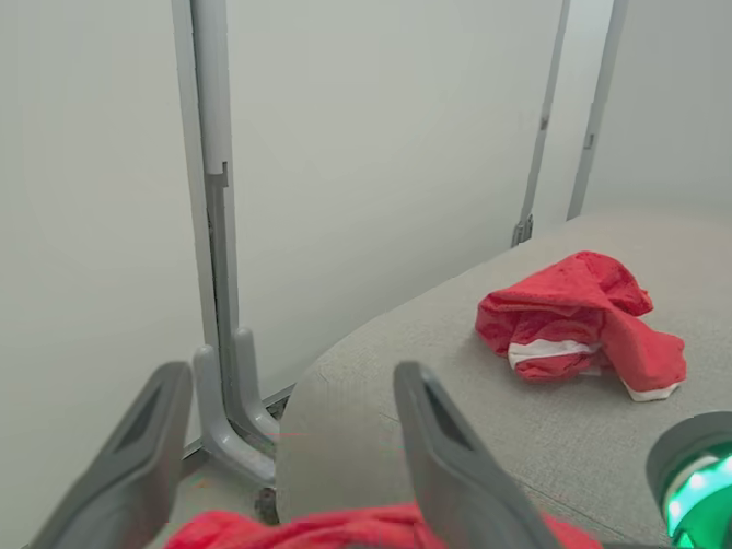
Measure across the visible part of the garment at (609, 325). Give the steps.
Real size ≈ 18.6 cm
Opposite edges: (481, 301), (679, 338)
Size in pixels = √((679 - 481)² + (338 - 301)²) = 201 px
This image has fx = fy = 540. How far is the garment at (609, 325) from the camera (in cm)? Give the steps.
Distance from the camera = focal length · real size / size in pixels = 540 · 18.6 / 201 = 50.0 cm
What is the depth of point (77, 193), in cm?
58.9
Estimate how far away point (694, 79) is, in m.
1.137
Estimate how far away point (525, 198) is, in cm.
150.3
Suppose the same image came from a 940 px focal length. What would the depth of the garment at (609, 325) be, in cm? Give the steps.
Distance from the camera = focal length · real size / size in pixels = 940 · 18.6 / 201 = 87.0 cm
